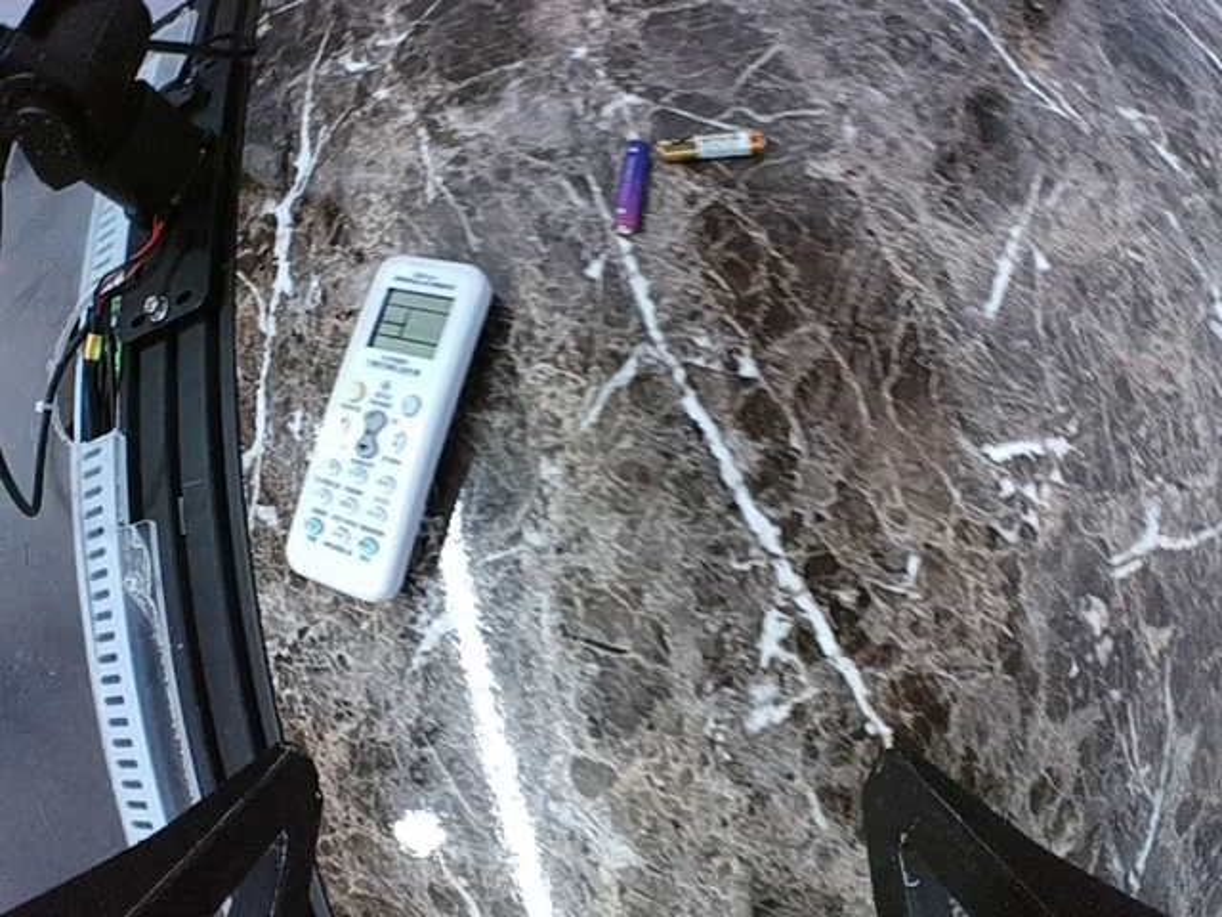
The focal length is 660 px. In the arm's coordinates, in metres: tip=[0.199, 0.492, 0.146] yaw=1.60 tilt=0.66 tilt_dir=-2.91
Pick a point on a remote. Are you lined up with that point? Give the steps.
Remote: pixel (405, 367)
Spot straight below the gripper: (654, 682)
Error right in the picture ≈ -0.089 m
Error up in the picture ≈ 0.114 m
Picture right, in the arm's axes = (cos(yaw), sin(yaw)) = (cos(1.60), sin(1.60)) = (-0.029, 1.000)
Picture up, in the arm's axes = (-sin(yaw), cos(yaw)) = (-1.000, -0.029)
Move = error right · picture right + error up · picture up = -0.089 · (-0.029, 1.000) + 0.114 · (-1.000, -0.029) = (-0.111, -0.092) m
Target = tip + move = (0.199, 0.492) + (-0.111, -0.092) = (0.088, 0.400) m
Length of the move = √((-0.111)² + (-0.092)²) = 0.144 m
Lined up (within 0.02 m)? 0.144 ≥ 0.02, so no
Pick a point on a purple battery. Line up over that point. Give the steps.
Purple battery: pixel (631, 209)
Spot straight below the gripper: (654, 682)
Error right in the picture ≈ -0.004 m
Error up in the picture ≈ 0.179 m
Picture right, in the arm's axes = (cos(yaw), sin(yaw)) = (cos(1.60), sin(1.60)) = (-0.029, 1.000)
Picture up, in the arm's axes = (-sin(yaw), cos(yaw)) = (-1.000, -0.029)
Move = error right · picture right + error up · picture up = -0.004 · (-0.029, 1.000) + 0.179 · (-1.000, -0.029) = (-0.179, -0.009) m
Target = tip + move = (0.199, 0.492) + (-0.179, -0.009) = (0.020, 0.483) m
Length of the move = √((-0.179)² + (-0.009)²) = 0.179 m
Lined up before moving (within 0.02 m)? 0.179 ≥ 0.02, so no
